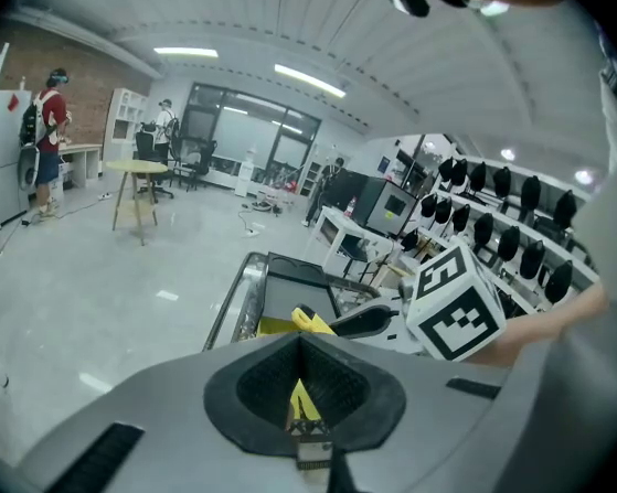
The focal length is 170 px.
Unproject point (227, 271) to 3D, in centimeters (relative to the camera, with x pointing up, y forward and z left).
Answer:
(-23.1, 140.7, 73.6)

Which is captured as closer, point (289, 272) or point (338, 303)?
point (289, 272)

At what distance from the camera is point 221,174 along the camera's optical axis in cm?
370.0

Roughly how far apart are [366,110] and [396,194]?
3.000 m

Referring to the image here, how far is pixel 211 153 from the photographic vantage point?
324.9cm

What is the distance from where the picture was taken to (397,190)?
1.363m

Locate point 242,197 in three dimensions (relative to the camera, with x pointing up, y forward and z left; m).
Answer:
(1.177, 3.716, 1.566)

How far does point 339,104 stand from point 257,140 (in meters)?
2.179

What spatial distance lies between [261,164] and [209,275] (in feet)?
12.120

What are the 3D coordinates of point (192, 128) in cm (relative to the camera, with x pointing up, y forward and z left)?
(314.0, 323.6, 294.2)

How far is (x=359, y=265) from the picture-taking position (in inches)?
96.66

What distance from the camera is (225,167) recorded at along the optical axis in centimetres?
386.6

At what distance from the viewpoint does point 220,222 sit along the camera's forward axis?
2196mm

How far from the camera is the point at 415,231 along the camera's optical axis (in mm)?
1600

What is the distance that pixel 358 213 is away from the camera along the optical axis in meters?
1.600

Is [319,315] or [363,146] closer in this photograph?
[319,315]

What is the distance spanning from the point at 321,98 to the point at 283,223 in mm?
3230

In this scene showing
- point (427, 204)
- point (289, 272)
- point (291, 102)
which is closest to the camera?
point (289, 272)

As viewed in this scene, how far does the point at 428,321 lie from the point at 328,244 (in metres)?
3.000

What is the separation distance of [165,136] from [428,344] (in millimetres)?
4495

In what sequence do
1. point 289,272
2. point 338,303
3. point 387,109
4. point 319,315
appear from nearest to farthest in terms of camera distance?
point 319,315 → point 289,272 → point 338,303 → point 387,109

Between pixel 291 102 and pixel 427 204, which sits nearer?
pixel 427 204

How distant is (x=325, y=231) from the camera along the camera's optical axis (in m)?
3.497
